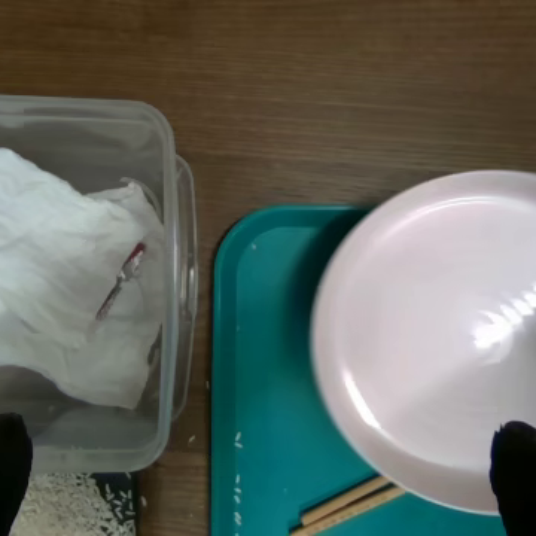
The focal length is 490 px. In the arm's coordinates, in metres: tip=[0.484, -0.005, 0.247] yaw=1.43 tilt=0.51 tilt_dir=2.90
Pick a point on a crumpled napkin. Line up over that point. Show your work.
Crumpled napkin: at (11, 268)
Where the gripper would land: (242, 334)
Offset right in the image ~ -0.140 m
Offset up in the image ~ 0.042 m
Image right, in the arm's axes = (cos(yaw), sin(yaw)) = (cos(1.43), sin(1.43)) = (0.140, 0.990)
Image up, in the arm's axes = (-sin(yaw), cos(yaw)) = (-0.990, 0.140)
Move = offset right * image right + offset up * image up = -0.140 * (0.140, 0.990) + 0.042 * (-0.990, 0.140) = (-0.061, -0.133) m
Goal = tip + move = (0.484, -0.005) + (-0.061, -0.133) = (0.423, -0.138) m
Distance to move = sqrt((-0.061)**2 + (-0.133)**2) = 0.146 m
Lined up already (within 0.02 m)? 0.146 >= 0.02, so no
